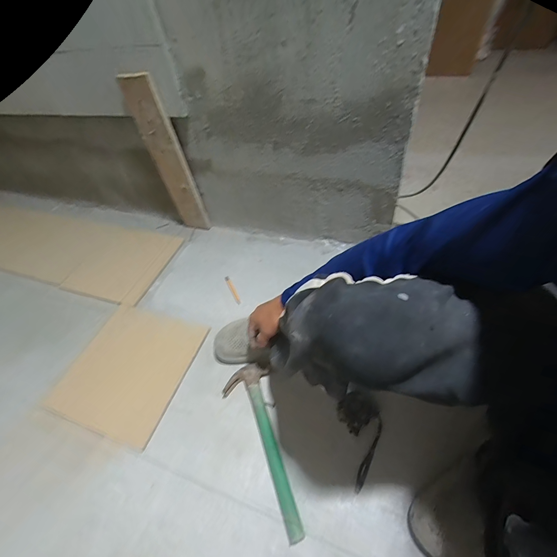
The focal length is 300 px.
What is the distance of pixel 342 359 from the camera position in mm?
267

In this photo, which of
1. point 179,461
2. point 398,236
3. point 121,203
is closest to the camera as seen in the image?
point 398,236

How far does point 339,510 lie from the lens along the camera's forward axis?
0.503m

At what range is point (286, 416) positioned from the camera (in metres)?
0.595

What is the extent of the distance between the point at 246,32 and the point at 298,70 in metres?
0.129

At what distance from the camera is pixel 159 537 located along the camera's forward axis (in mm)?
516

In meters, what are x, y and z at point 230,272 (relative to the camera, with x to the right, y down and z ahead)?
(-0.156, -0.018, 0.957)

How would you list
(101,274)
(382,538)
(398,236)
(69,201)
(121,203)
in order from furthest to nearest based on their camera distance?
(69,201), (121,203), (101,274), (382,538), (398,236)

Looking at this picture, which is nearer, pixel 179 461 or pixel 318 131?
pixel 179 461

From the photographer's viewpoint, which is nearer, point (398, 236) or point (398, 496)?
point (398, 236)

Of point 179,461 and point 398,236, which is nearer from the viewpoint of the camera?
point 398,236

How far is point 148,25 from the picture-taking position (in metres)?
0.635

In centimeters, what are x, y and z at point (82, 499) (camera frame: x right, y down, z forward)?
(-37.6, 42.6, 56.7)

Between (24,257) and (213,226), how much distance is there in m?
0.693

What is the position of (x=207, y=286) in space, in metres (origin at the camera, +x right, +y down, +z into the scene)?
(-0.216, 0.023, 0.899)

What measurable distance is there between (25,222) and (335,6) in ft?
4.389

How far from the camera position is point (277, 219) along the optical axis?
919 mm

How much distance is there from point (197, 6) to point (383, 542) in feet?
3.386

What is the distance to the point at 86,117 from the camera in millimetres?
865

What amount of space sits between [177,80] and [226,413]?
78.0cm

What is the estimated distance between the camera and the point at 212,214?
3.260 ft

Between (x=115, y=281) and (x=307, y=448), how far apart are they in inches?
33.77

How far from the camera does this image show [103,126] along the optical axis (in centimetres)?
86.9
